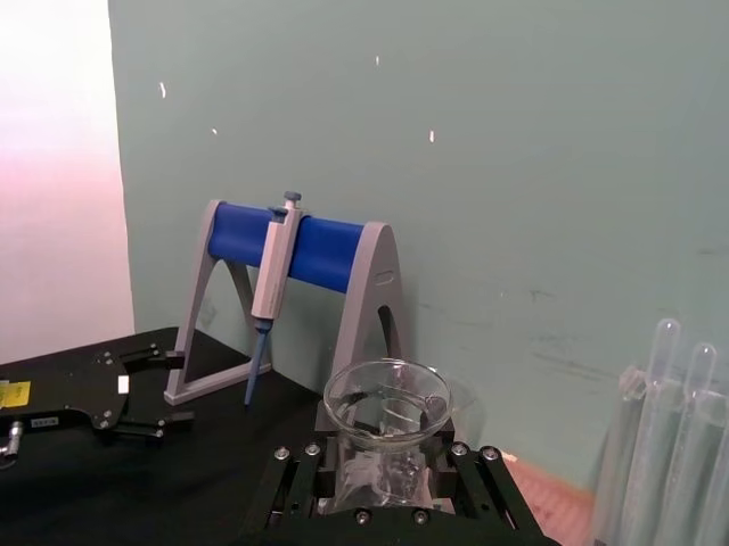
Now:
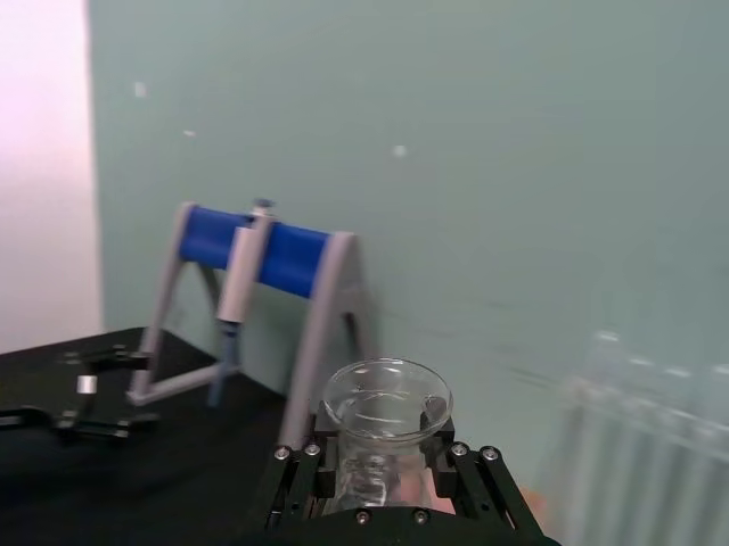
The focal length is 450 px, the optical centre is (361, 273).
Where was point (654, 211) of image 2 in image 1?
[718, 184]
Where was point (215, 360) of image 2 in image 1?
[248, 357]
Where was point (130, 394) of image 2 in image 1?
[165, 393]
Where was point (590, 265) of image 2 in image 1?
[645, 247]
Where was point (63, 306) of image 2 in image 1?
[96, 308]
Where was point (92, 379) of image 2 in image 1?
[128, 379]
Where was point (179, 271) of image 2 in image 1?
[210, 268]
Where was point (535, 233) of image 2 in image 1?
[582, 215]
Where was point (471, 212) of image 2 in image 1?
[509, 195]
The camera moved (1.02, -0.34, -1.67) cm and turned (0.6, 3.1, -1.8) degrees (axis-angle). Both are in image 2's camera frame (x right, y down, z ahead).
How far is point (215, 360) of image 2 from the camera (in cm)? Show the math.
Match in image 1: (248, 357)
Lens distortion: small
Without the rotation = (248, 357) rotated by (-0.6, -3.1, 1.8) degrees = (219, 359)
Disparity in x = 219 - 215 = 4 px, too small to triangulate
Depth by eye ~ 76.9 cm
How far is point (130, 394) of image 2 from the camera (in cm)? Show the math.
Match in image 1: (165, 393)
Lens distortion: small
Without the rotation = (165, 393) rotated by (-0.6, -3.1, 1.8) degrees = (131, 394)
Disparity in x = 131 - 130 = 1 px, too small to triangulate
Depth by eye ~ 60.5 cm
